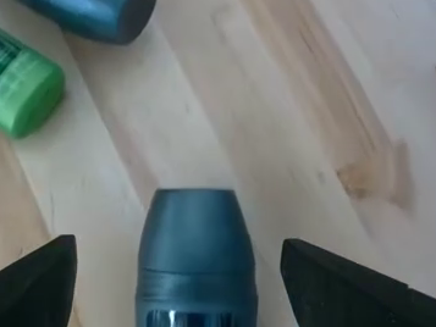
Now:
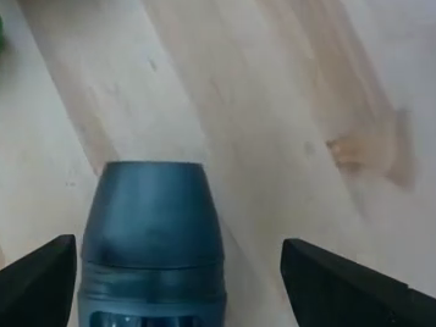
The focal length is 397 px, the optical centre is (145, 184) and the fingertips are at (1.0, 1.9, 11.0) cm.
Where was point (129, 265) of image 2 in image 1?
[175, 272]
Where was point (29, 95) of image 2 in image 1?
[85, 136]
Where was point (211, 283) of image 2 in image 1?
[244, 286]
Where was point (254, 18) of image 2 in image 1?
[269, 68]
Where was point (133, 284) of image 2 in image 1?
[179, 287]
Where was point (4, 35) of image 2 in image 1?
[65, 89]
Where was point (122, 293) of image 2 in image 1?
[171, 294]
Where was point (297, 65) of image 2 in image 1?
[307, 107]
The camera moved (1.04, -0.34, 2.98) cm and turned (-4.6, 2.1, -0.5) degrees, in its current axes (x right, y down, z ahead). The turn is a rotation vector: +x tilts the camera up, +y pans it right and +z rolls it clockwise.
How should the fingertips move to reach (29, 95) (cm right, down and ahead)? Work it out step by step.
Match in image 1: (85, 136)
Lens distortion: small
Corrected for the turn = (85, 136) rotated by (4.6, -2.1, 0.5) degrees = (70, 102)
Disparity in x = 70 − 29 = 41 px
Pixels from centre = 70 − 145 = -75 px
Depth = (focal length × move right − pixels from centre × move ahead) ÷ disparity = (397 × 1.04 − (-75) × 2.98) ÷ 41 = (412.88 − (-223.5)) ÷ 41 = 636.38 ÷ 41 = 15.5 cm
Right of the camera = (x − centre x) × depth ÷ focal length = (29 − 145) × 15.5 ÷ 397 = -4.5 cm
Down from the camera = (y − centre y) × depth ÷ focal length = (95 − 184) × 15.5 ÷ 397 = -3.5 cm
Offset = (right, down, depth) − fingertips = (-4.5, -3.5, 15.5) − (1.0, 1.9, 11.0) = (-5.5, -5.4, 4.5) cm
Would the fingertips close on that exact spot? no
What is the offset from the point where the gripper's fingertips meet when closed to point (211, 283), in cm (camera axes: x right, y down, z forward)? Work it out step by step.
Match in image 1: (244, 286)
Lens distortion: small
Corrected for the turn = (244, 286) rotated by (4.6, -2.1, 0.5) degrees = (226, 253)
Disparity in y = 253 − 283 = -30 px
Pixels from centre = 253 − 184 = 69 px
Depth = (focal length × move down − pixels from centre × move ahead) ÷ disparity = (397 × (-0.34) − 69 × 2.98) ÷ (-30) = (-134.98 − 205.62) ÷ (-30) = -340.6 ÷ (-30) = 11.4 cm
Right of the camera = (x − centre x) × depth ÷ focal length = (211 − 145) × 11.4 ÷ 397 = 1.9 cm
Down from the camera = (y − centre y) × depth ÷ focal length = (283 − 184) × 11.4 ÷ 397 = 2.8 cm
Offset = (right, down, depth) − fingertips = (1.9, 2.8, 11.4) − (1.0, 1.9, 11.0) = (0.9, 0.9, 0.4) cm
Would the fingertips close on that exact spot? maybe
